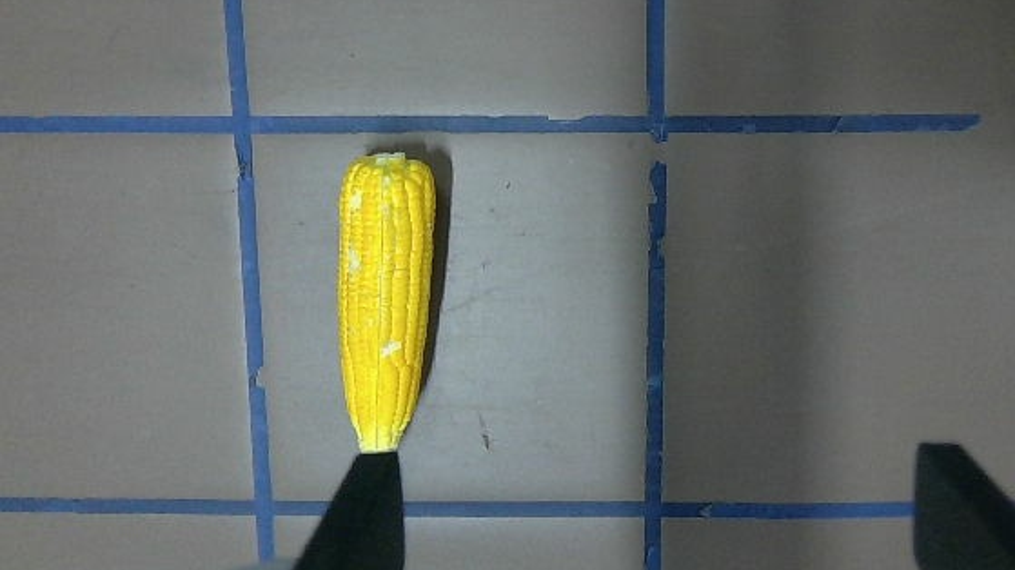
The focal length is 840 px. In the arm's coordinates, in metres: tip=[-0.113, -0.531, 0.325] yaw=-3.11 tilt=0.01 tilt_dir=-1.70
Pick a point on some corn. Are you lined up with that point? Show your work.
Corn: pixel (389, 189)
Going straight down, the gripper lands at: (611, 207)
Offset right in the image ≈ -0.117 m
Offset up in the image ≈ 0.019 m
Image right, in the arm's axes = (cos(yaw), sin(yaw)) = (cos(-3.11), sin(-3.11)) = (-1.000, -0.032)
Image up, in the arm's axes = (-sin(yaw), cos(yaw)) = (0.032, -1.000)
Move = offset right × image right + offset up × image up = -0.117 × (-1.000, -0.032) + 0.019 × (0.032, -1.000) = (0.118, -0.015) m
Goal = tip + move = (-0.113, -0.531) + (0.118, -0.015) = (0.005, -0.546) m
Length of the move = √(0.118² + (-0.015)²) = 0.119 m
Lined up (within 0.02 m)? 0.119 ≥ 0.02, so no
